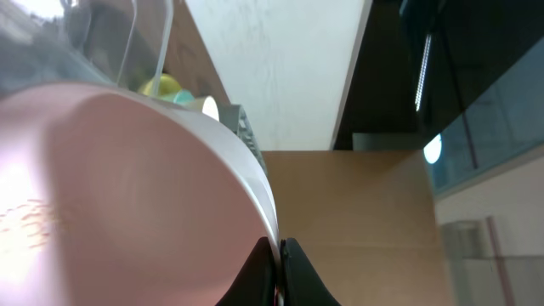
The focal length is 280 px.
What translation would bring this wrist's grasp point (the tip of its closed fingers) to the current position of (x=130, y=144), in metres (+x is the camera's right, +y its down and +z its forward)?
(-0.064, -0.038, 0.028)

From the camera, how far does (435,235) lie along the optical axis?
1.091 metres

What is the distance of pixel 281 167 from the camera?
4.107ft

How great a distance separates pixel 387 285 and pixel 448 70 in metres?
0.795

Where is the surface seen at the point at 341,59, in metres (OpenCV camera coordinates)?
(0.169, -0.236, 0.694)

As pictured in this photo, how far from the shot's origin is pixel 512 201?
5.381 ft

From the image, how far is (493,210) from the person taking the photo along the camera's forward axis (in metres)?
1.762

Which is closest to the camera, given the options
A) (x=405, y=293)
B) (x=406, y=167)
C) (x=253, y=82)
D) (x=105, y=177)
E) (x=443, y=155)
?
(x=105, y=177)

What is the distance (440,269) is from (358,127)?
0.627 m

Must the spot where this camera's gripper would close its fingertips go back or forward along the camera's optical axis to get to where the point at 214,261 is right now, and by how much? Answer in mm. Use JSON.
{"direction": "forward", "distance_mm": 43}

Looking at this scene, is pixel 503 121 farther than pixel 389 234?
Yes

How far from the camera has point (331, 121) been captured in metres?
1.008

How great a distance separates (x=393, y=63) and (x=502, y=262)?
1.680 m

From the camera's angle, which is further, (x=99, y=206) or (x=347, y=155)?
(x=347, y=155)

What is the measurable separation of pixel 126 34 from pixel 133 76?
0.050 metres

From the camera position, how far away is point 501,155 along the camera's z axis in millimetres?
1731

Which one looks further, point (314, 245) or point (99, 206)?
point (314, 245)

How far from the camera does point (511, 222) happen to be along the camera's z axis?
64.49 inches

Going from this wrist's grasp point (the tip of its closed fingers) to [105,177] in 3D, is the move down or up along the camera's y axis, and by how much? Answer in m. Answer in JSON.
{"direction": "up", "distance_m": 0.022}

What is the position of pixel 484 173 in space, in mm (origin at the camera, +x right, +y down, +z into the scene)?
(1424, 138, 1853)

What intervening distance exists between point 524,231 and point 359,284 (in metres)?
1.207

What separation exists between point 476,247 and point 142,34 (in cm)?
235.5

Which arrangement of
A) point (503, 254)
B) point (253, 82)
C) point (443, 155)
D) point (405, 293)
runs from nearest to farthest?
1. point (253, 82)
2. point (405, 293)
3. point (503, 254)
4. point (443, 155)

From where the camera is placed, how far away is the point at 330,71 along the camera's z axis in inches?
29.06

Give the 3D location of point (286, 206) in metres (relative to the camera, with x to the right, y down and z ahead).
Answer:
(0.055, 0.226, 1.187)

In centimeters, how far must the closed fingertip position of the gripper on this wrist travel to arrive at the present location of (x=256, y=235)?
3.0

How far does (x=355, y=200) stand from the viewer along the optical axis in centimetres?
116.9
